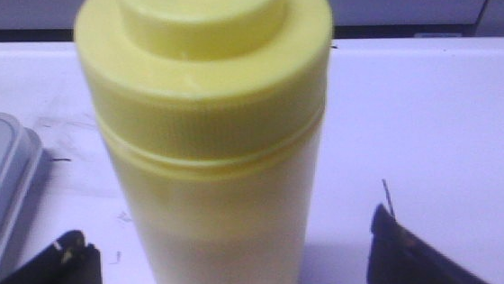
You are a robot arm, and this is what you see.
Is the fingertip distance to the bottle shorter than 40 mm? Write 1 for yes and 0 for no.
0
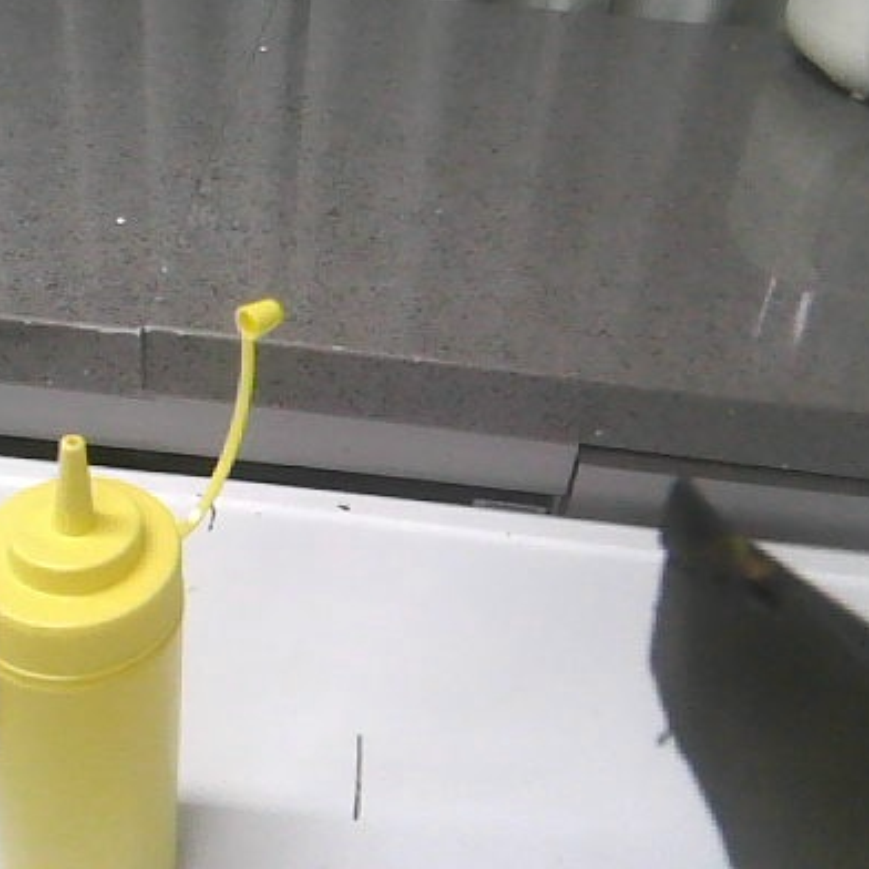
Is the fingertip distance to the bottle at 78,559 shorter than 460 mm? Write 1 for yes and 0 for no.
1
